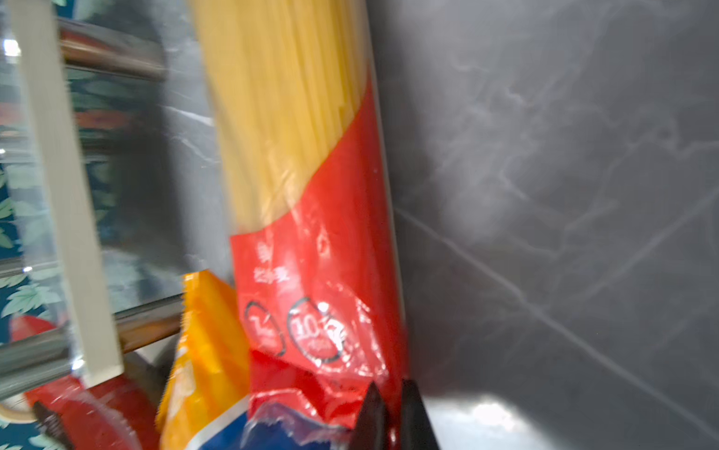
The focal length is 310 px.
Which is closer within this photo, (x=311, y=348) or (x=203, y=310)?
(x=311, y=348)

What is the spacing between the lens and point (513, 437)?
0.291 feet

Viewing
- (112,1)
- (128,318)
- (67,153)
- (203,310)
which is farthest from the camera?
(112,1)

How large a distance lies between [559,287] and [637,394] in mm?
27

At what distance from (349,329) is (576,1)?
0.302 feet

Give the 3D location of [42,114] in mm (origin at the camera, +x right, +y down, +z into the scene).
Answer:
(-154, -51, 170)

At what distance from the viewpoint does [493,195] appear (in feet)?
0.268

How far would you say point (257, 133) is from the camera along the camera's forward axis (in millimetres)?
101

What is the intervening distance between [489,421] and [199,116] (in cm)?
20.6

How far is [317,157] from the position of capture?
0.291 feet

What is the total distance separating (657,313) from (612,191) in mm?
26

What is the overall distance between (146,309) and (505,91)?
236 mm

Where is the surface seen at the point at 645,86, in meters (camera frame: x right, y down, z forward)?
(0.058, -0.026, 0.057)

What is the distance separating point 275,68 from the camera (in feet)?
0.305

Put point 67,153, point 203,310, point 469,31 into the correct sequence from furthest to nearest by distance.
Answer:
point 67,153 → point 203,310 → point 469,31

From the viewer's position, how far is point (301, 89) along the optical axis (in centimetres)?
8.9

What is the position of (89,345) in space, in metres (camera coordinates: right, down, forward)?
(-0.143, 0.060, 0.186)

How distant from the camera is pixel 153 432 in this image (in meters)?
0.237

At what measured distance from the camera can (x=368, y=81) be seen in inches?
3.50

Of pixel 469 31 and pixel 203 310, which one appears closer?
pixel 469 31

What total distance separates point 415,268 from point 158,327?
0.192 metres

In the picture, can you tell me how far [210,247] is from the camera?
215mm

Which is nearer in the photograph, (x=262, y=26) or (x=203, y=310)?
(x=262, y=26)
